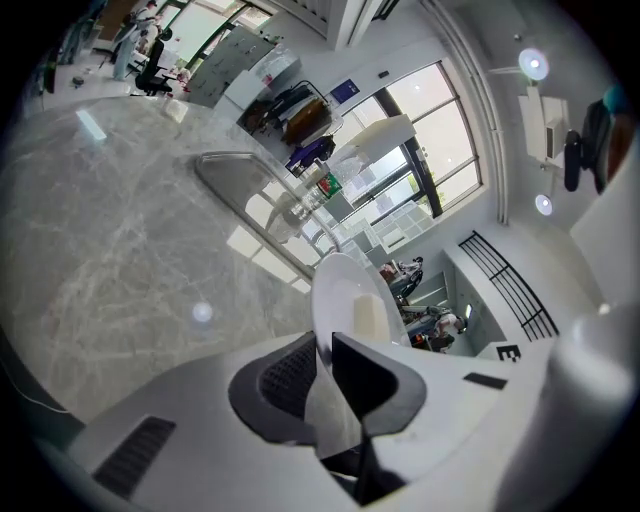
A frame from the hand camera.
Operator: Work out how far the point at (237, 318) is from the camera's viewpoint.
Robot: It's about 4.7 in away.
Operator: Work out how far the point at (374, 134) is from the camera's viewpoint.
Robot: It's about 52.7 in away.
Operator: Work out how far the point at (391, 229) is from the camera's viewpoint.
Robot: It's about 121.5 in away.
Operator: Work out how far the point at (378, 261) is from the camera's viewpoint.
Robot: It's about 114.0 in away.
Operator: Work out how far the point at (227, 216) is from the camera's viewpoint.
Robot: It's about 6.8 in away.
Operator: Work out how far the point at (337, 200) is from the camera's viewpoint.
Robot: It's about 69.6 in away.
